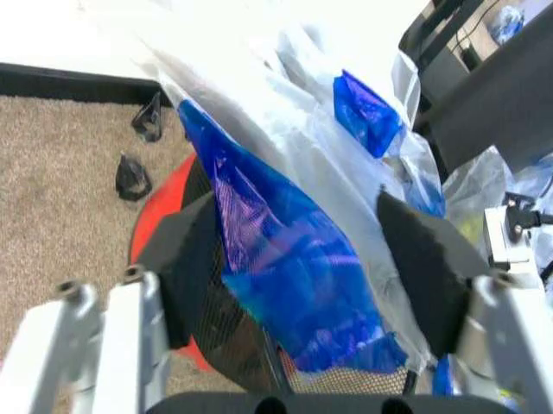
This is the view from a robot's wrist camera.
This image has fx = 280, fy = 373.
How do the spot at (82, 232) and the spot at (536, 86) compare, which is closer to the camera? spot at (82, 232)
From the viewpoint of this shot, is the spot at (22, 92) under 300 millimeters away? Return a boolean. false
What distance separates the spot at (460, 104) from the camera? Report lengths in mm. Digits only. 676
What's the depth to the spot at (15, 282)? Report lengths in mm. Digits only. 370
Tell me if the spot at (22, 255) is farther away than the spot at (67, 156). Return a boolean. false
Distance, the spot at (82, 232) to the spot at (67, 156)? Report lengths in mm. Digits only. 100
